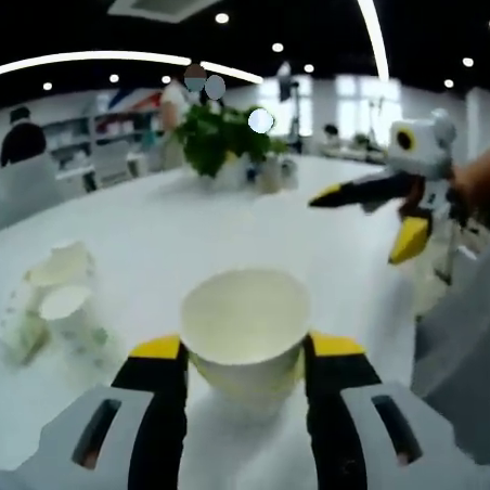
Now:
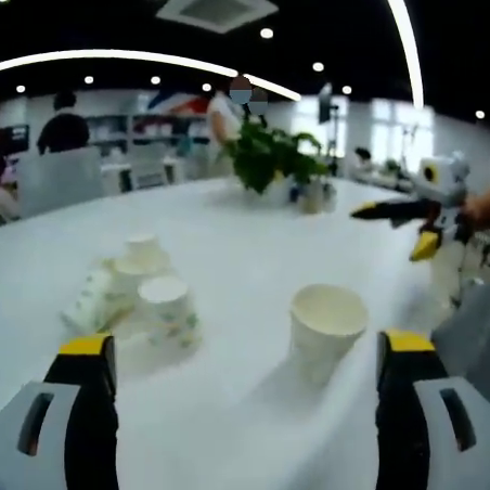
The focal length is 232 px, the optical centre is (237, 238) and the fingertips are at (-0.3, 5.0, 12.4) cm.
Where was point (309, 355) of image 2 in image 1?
[227, 390]
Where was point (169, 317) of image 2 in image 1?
[70, 334]
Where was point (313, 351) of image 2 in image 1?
[231, 386]
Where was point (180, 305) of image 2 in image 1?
[79, 319]
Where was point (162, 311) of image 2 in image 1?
[60, 328]
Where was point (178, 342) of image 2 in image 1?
[90, 360]
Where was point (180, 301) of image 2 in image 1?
[77, 316]
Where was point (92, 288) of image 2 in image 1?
[15, 305]
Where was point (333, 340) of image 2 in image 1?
[254, 368]
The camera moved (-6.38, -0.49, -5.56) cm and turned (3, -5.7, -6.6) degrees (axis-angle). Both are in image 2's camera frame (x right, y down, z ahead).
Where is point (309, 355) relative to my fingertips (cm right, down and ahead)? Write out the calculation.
In image 1: (227, 390)
Lens distortion: too large to triangulate
Depth ≈ 17.4 cm
Right of the camera ≈ 6.2 cm
Down from the camera ≈ 10.0 cm
From the fingertips = (right, down, depth) − fingertips = (6.2, 10.0, 17.4) − (-0.3, 5.0, 12.4) = (6.5, 5.0, 5.0) cm
Between the fingers? no
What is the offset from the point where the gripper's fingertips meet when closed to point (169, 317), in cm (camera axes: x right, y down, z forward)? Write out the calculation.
In image 1: (70, 334)
Lens distortion: too large to triangulate
Depth ≈ 20.1 cm
Right of the camera ≈ -6.3 cm
Down from the camera ≈ 7.4 cm
From the fingertips = (right, down, depth) − fingertips = (-6.3, 7.4, 20.1) − (-0.3, 5.0, 12.4) = (-6.0, 2.4, 7.7) cm
Between the fingers? no
